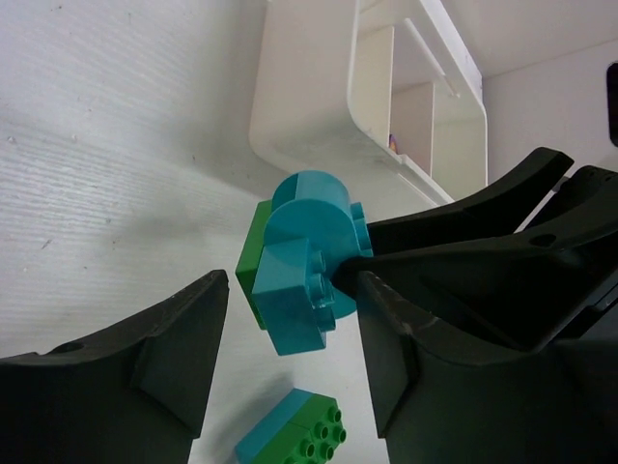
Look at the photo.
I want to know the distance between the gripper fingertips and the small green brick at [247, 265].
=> Around 20 millimeters.
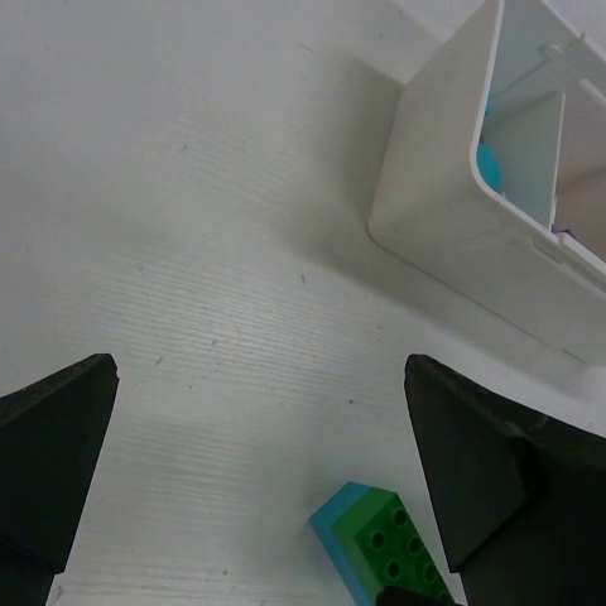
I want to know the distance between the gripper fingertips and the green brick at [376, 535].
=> Around 124 millimeters.
